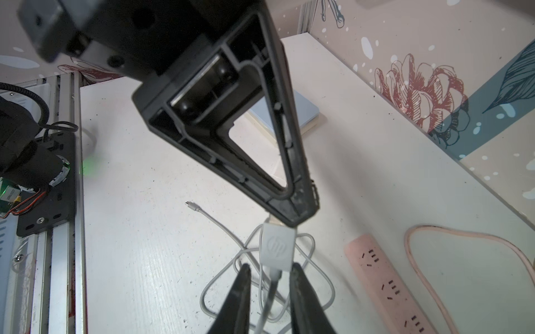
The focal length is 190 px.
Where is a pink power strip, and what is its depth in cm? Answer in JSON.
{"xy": [398, 309], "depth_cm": 25.1}
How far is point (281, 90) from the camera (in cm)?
7.4
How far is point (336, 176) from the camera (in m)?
0.383
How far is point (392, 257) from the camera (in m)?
0.310
